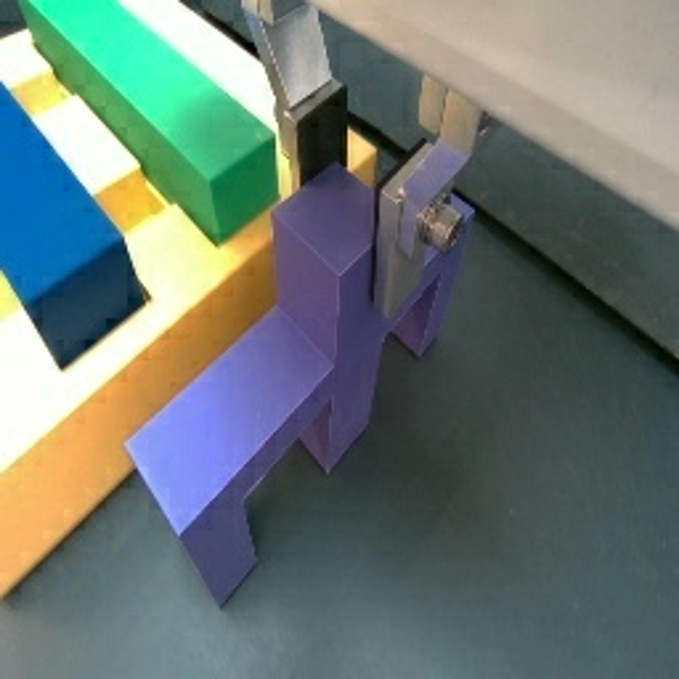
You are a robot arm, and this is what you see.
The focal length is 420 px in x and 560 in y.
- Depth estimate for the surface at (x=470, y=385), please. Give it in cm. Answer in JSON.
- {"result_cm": 22.7}
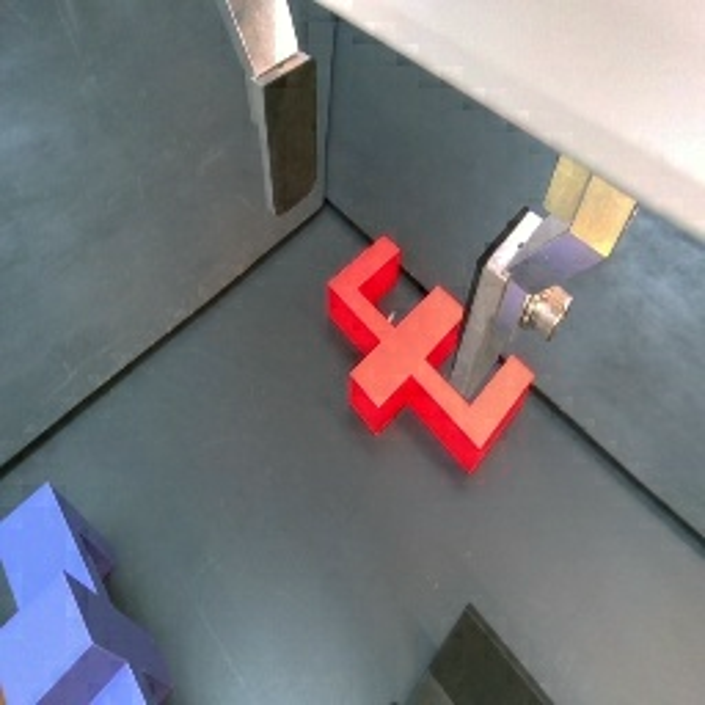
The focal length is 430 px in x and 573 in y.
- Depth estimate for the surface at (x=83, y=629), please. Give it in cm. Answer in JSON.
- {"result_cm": 17.1}
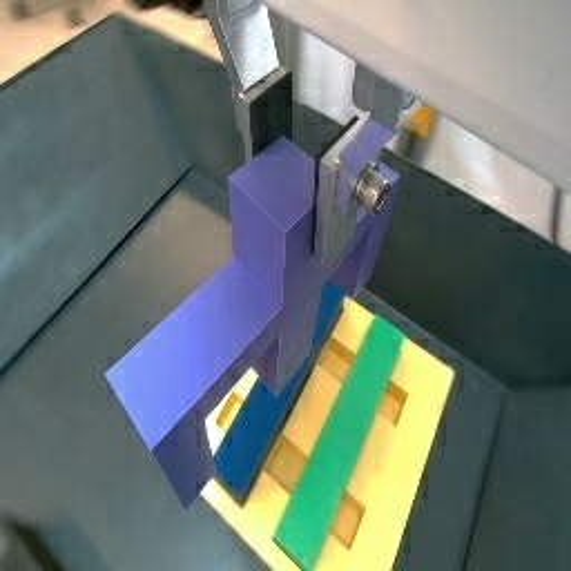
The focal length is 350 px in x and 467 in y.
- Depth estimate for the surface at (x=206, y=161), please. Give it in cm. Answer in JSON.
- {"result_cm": 57.3}
